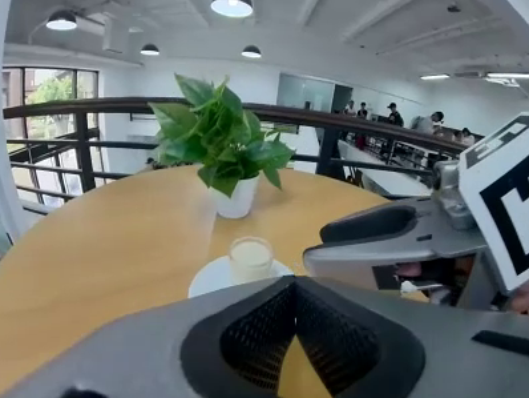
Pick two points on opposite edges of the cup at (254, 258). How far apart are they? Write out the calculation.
Physical span ~ 4.9 cm
Edge pixels: (230, 262), (273, 256)
Span in the image = sqrt((273 - 230)**2 + (262 - 256)**2) = 43 px
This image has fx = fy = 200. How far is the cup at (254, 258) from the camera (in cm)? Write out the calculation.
Distance = focal length * physical span / span in the image = 200 * 4.9 / 43 = 22.8 cm
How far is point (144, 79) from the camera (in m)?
4.86
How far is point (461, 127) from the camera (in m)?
5.11
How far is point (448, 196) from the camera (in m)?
0.12
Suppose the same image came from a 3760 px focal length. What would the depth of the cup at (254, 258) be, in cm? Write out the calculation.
Distance = focal length * physical span / span in the image = 3760 * 4.9 / 43 = 428.5 cm
